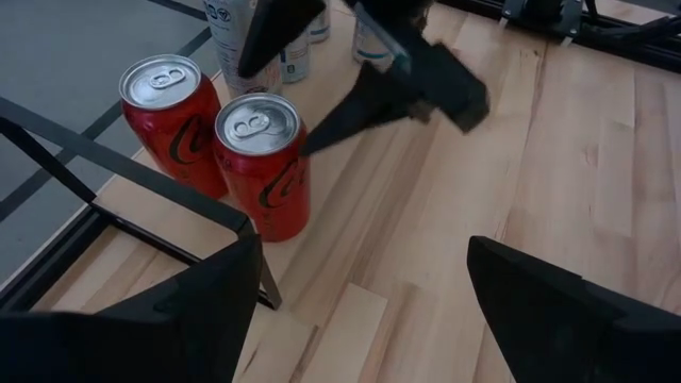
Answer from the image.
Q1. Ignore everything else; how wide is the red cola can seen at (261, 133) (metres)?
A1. 0.055 metres

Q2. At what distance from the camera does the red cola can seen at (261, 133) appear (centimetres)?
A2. 21.6 centimetres

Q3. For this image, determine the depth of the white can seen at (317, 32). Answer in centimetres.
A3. 44.9 centimetres

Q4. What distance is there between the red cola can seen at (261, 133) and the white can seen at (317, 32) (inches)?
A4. 11.5 inches

